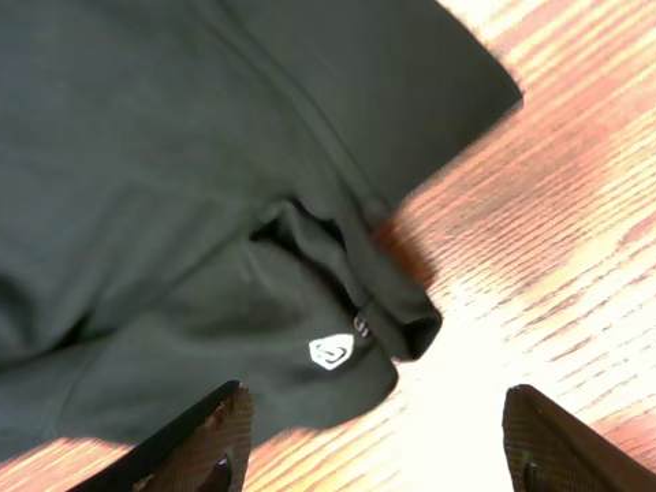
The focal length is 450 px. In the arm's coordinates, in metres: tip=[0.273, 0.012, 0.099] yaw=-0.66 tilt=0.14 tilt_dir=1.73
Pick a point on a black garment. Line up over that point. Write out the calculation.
Black garment: pixel (190, 138)
Going straight down, the gripper lands at: (402, 243)
Error right in the image ≈ -0.094 m
Error up in the image ≈ 0.045 m
Image right, in the arm's axes = (cos(yaw), sin(yaw)) = (cos(-0.66), sin(-0.66)) = (0.790, -0.613)
Image up, in the arm's axes = (-sin(yaw), cos(yaw)) = (0.613, 0.790)
Move = error right · image right + error up · image up = -0.094 · (0.790, -0.613) + 0.045 · (0.613, 0.790) = (-0.047, 0.093) m
Target = tip + move = (0.273, 0.012) + (-0.047, 0.093) = (0.226, 0.105) m
Length of the move = √((-0.047)² + 0.093²) = 0.104 m
Lined up before moving (within 0.02 m)? 0.104 ≥ 0.02, so no
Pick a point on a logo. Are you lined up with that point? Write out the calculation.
Logo: pixel (332, 347)
Going straight down, the gripper lands at: (402, 243)
Error right in the image ≈ -0.032 m
Error up in the image ≈ -0.052 m
Image right, in the arm's axes = (cos(yaw), sin(yaw)) = (cos(-0.66), sin(-0.66)) = (0.790, -0.613)
Image up, in the arm's axes = (-sin(yaw), cos(yaw)) = (0.613, 0.790)
Move = error right · image right + error up · image up = -0.032 · (0.790, -0.613) + (-0.052) · (0.613, 0.790) = (-0.057, -0.021) m
Target = tip + move = (0.273, 0.012) + (-0.057, -0.021) = (0.216, -0.009) m
Length of the move = √((-0.057)² + (-0.021)²) = 0.061 m
Lined up (within 0.02 m)? 0.061 ≥ 0.02, so no
